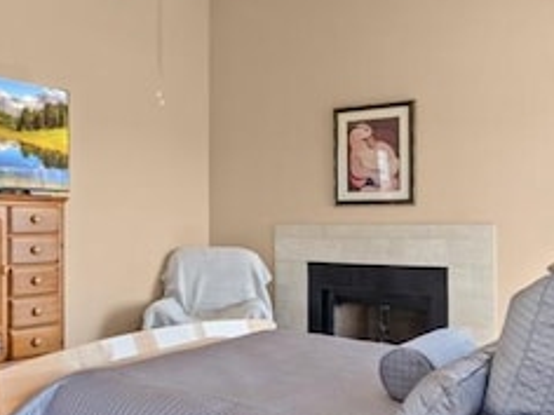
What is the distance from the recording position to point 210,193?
6.44 meters

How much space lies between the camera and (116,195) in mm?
5568

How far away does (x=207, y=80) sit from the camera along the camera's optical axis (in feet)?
21.1

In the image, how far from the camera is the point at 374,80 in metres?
5.69

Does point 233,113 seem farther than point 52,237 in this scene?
Yes

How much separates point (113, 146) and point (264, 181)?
50.8 inches

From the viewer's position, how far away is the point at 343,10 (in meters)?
5.79

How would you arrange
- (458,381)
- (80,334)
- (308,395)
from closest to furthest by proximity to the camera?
1. (458,381)
2. (308,395)
3. (80,334)

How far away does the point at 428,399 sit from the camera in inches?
76.8

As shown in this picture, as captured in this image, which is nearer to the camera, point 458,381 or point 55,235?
point 458,381

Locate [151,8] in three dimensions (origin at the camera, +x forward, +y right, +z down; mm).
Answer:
(5924, -1021, -1608)

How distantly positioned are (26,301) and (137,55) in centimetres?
235

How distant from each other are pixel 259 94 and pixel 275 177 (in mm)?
690

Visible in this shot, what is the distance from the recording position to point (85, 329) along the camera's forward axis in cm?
533

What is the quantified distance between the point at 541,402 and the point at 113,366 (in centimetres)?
138

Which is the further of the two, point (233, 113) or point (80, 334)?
point (233, 113)

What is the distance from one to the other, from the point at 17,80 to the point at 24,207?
3.18 ft

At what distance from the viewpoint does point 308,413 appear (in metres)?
2.16

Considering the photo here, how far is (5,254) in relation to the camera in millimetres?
4158

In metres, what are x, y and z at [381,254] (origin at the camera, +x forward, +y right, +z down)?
(5.61, 0.69, 0.33)

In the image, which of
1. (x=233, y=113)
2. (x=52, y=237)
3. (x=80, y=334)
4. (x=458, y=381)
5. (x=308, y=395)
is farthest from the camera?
(x=233, y=113)

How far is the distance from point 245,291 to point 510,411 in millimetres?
3800

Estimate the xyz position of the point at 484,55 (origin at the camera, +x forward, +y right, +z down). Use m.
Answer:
(5.33, 1.30, -1.01)
